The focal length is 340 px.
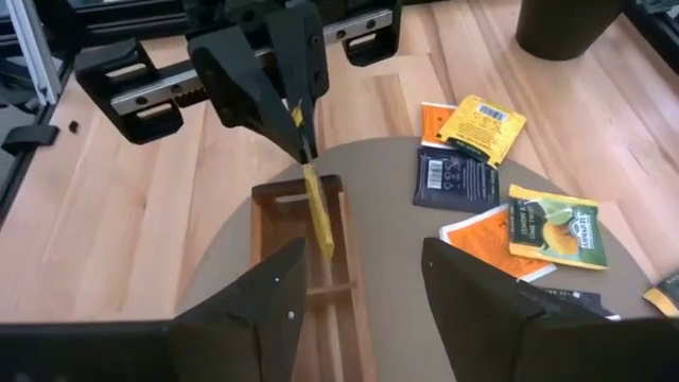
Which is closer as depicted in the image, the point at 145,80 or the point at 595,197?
the point at 145,80

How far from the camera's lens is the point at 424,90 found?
1.273ft

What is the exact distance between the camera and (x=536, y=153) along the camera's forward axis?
335 millimetres

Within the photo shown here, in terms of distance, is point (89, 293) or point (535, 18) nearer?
point (89, 293)

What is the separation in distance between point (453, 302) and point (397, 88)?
1.130ft

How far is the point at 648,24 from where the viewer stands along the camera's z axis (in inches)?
15.65

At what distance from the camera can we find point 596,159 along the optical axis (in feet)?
1.068

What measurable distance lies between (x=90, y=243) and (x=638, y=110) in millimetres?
563

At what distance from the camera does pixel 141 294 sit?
296 mm

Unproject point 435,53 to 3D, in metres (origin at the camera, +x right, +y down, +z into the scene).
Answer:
(0.121, -0.171, 0.418)

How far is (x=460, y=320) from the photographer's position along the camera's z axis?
3.20 inches

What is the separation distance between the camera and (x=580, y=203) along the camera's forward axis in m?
0.295

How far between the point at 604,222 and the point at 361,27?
0.869 feet

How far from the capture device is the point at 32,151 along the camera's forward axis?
392 mm

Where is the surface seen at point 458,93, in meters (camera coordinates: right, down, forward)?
(0.137, -0.111, 0.382)

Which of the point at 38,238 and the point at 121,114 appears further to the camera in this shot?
the point at 38,238

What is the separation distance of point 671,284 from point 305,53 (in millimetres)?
317
